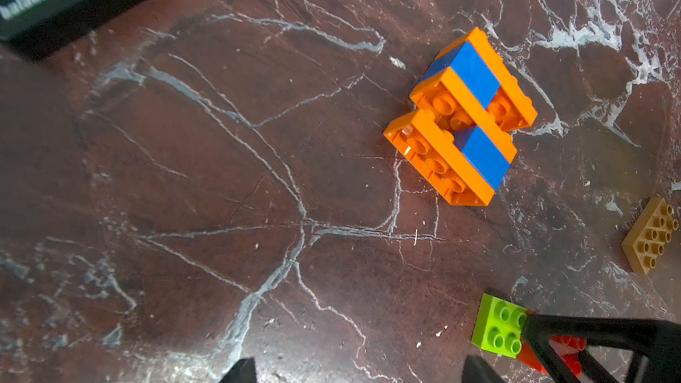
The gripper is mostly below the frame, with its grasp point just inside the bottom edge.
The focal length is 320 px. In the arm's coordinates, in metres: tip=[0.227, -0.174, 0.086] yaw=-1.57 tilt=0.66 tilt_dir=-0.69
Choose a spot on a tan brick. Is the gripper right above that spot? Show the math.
Tan brick: pixel (649, 235)
Going straight down, the gripper lands at: (293, 299)
Gap right in the picture ~ 0.308 m
Gap up in the picture ~ 0.018 m
Picture right, in the arm's axes = (cos(yaw), sin(yaw)) = (cos(-1.57), sin(-1.57)) = (0.001, -1.000)
Picture up, in the arm's axes = (-sin(yaw), cos(yaw)) = (1.000, 0.001)
Move = gap right * picture right + gap up * picture up = 0.308 * (0.001, -1.000) + 0.018 * (1.000, 0.001) = (0.018, -0.308) m
Target = tip + move = (0.227, -0.174) + (0.018, -0.308) = (0.245, -0.482) m
Distance to move = sqrt(0.018**2 + (-0.308)**2) = 0.309 m
Lined up (within 0.02 m)? 0.309 >= 0.02, so no
